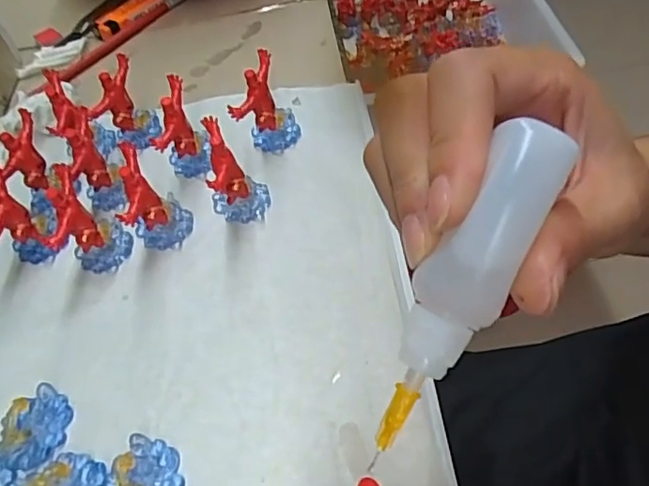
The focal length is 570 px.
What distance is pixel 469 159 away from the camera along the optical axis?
0.13 m

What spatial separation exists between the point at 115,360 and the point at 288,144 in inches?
6.56

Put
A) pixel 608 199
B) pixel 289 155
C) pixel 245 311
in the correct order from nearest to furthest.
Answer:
pixel 608 199, pixel 245 311, pixel 289 155

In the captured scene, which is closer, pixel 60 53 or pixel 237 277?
pixel 237 277

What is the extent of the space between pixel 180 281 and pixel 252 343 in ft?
0.19

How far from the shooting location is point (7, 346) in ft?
0.96

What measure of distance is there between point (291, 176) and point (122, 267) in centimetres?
11.0

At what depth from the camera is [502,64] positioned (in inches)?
5.57

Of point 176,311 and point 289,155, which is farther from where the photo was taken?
point 289,155

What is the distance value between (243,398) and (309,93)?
0.22m

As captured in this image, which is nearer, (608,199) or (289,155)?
(608,199)

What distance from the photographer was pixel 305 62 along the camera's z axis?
431 mm

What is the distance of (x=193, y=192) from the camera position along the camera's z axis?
1.147 feet

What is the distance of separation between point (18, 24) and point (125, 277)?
0.71 metres

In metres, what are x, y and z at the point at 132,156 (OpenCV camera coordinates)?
(-0.103, -0.047, 0.311)

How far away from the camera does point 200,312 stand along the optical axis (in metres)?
0.29

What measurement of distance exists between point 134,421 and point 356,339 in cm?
10.7

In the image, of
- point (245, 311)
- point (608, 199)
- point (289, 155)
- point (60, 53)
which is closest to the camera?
point (608, 199)

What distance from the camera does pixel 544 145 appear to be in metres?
0.13

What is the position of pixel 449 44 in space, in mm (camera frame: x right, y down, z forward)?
(169, -268, 765)

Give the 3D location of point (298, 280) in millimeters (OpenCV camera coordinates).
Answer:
(-13, 19, 292)

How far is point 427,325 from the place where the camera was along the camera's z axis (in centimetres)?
14.1

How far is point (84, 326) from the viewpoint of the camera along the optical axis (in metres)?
0.29
